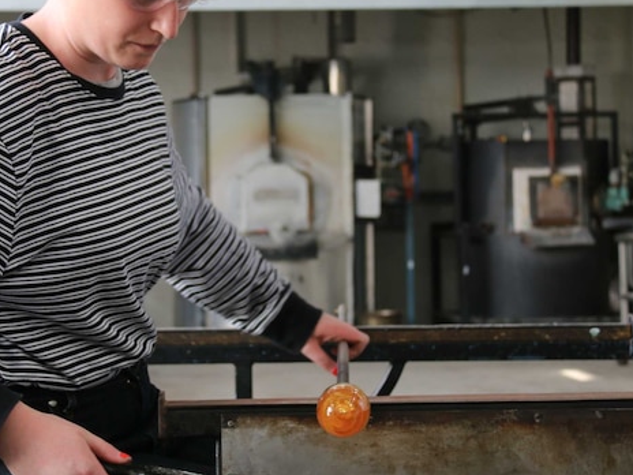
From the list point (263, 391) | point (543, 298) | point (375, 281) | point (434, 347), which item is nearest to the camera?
point (434, 347)

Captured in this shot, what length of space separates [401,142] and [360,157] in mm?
534

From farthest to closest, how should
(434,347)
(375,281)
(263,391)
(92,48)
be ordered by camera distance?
1. (375,281)
2. (263,391)
3. (434,347)
4. (92,48)

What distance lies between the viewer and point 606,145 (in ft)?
23.5

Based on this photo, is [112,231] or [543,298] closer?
[112,231]

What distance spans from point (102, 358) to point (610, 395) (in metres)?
0.62

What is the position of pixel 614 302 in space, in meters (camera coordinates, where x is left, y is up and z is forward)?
(-1.84, -0.40, 7.33)

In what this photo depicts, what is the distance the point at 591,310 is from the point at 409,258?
1201 mm

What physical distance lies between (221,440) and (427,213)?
7076 mm

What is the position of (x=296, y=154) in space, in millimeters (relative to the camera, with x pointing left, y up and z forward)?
(118, 490, 6874)

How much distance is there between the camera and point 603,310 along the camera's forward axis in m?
7.18

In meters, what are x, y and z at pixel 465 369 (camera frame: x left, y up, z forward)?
(-0.86, -0.76, 6.82)

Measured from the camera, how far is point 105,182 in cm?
139

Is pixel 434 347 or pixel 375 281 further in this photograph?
pixel 375 281

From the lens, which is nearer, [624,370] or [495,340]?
[495,340]

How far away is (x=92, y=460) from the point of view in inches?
45.6

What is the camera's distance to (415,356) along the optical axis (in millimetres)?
1983

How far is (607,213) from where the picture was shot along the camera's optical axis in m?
7.23

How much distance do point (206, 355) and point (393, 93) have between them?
21.3 feet

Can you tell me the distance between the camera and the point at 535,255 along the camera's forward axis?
23.1ft

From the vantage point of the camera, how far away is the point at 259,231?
268 inches

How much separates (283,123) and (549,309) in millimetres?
1948

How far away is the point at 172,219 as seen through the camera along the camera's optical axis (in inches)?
59.3
